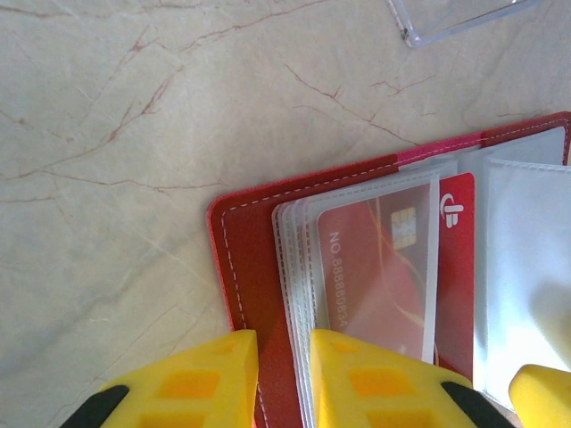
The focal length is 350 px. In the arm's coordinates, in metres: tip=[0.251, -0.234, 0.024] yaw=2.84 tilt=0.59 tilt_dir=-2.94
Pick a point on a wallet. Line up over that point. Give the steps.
Wallet: pixel (238, 216)
Where the gripper would land: (278, 342)
Gap right in the picture ≈ -0.009 m
Gap up in the picture ≈ 0.036 m
Picture right, in the arm's axes = (cos(yaw), sin(yaw)) = (cos(2.84), sin(2.84)) = (-0.955, 0.297)
Picture up, in the arm's axes = (-sin(yaw), cos(yaw)) = (-0.297, -0.955)
Move = gap right × picture right + gap up × picture up = -0.009 × (-0.955, 0.297) + 0.036 × (-0.297, -0.955) = (-0.002, -0.037) m
Goal = tip + move = (0.251, -0.234) + (-0.002, -0.037) = (0.249, -0.271) m
Length of the move = √((-0.002)² + (-0.037)²) = 0.037 m
Lined up already (within 0.02 m)? 0.037 ≥ 0.02, so no
